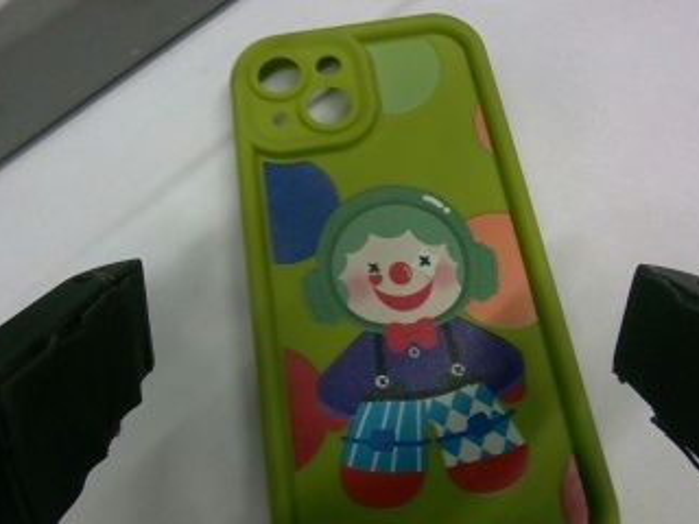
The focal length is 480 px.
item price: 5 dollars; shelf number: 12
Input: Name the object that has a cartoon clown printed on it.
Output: a phone case
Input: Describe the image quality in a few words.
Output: slightly soft and grainy
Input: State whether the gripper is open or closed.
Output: open
Input: Give me the range from the camera to point (66, 145).
Output: Its depth is about 14.6 centimetres.
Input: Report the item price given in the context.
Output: 5 dollars
Input: is the camera less than 7.5 centimetres away from the green phone case at (400, 287)
Output: no
